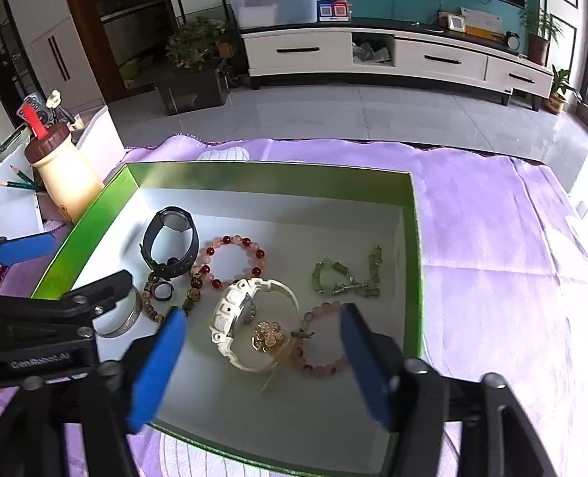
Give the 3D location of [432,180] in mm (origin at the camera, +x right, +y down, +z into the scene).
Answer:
(164, -67, 310)

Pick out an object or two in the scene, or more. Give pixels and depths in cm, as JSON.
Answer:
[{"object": "green box", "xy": [410, 259], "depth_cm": 18.0}]

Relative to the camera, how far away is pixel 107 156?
37.3 centimetres

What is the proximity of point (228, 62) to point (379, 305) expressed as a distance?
69.41 inches

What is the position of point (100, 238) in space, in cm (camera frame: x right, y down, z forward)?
(-18.7, 0.1, 23.7)

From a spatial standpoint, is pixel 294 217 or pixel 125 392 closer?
pixel 125 392

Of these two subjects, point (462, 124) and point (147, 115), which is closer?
point (462, 124)

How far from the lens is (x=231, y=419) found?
170 millimetres

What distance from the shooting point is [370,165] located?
1.097ft

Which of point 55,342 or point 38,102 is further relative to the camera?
point 38,102

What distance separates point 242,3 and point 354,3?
27.40 inches

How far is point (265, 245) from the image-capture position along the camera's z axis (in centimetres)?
26.4

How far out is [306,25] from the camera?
1.249 meters

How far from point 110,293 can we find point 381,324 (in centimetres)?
18.4

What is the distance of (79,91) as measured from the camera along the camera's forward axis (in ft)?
6.012

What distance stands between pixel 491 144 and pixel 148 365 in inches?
60.56

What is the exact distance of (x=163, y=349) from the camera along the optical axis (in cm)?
8.5

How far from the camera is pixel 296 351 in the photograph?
20.1cm
